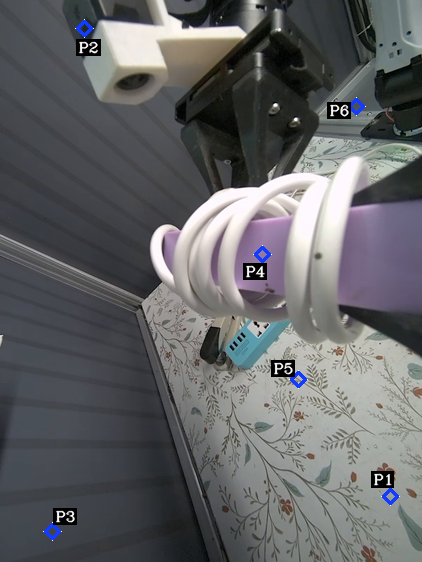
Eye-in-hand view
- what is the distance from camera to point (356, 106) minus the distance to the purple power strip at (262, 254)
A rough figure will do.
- ~50 centimeters
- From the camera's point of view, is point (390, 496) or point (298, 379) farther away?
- point (298, 379)
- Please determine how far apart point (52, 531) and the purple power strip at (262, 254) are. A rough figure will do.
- ~40 centimeters
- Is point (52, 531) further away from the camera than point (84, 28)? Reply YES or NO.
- YES
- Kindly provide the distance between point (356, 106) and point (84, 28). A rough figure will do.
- ~74 centimeters
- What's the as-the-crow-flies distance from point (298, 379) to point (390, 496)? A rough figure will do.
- ~15 centimeters
